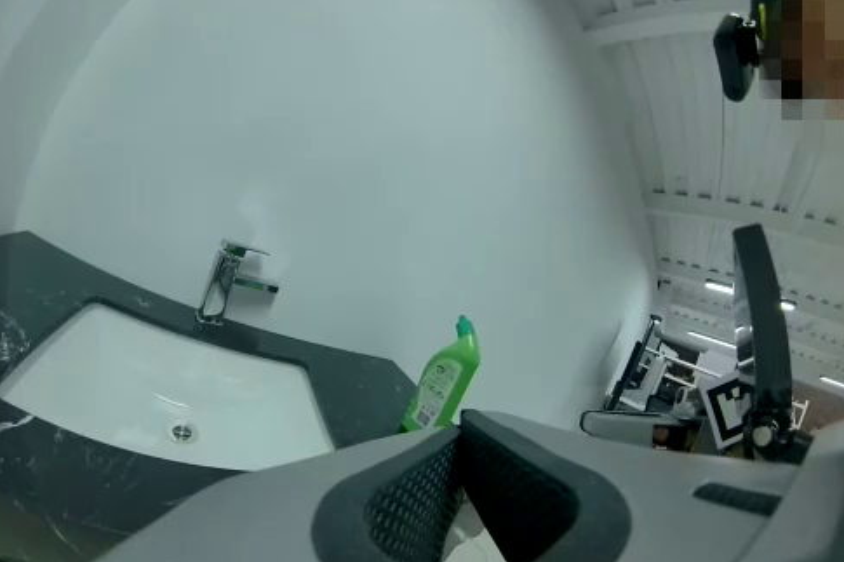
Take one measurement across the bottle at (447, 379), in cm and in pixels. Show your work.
Actual size ≈ 8.3 cm
Endpoints: (425, 369), (466, 388)
Size in pixels = √((466 - 425)² + (388 - 369)²) = 45 px
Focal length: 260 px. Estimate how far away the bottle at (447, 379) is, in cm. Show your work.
Distance = focal length · actual size / size in pixels = 260 · 8.3 / 45 = 48.0 cm
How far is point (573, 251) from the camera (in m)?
1.48
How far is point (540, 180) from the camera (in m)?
1.10
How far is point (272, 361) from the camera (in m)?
0.47
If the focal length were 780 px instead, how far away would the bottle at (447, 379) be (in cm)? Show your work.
Distance = focal length · actual size / size in pixels = 780 · 8.3 / 45 = 143.9 cm
